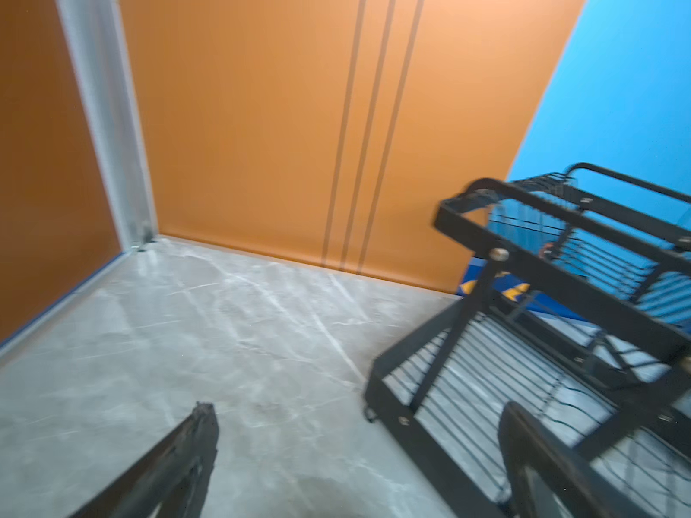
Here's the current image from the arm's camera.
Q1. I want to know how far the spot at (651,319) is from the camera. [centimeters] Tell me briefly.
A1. It's 13.4 cm away.

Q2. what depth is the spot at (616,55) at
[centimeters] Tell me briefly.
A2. Roughly 37.1 cm.

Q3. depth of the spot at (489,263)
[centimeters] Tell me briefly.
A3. Around 19.0 cm.

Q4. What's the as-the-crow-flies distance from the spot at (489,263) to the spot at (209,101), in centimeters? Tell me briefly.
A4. Roughly 46.0 cm in a straight line.

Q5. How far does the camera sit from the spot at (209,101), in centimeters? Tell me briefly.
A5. 45.1 cm or so.

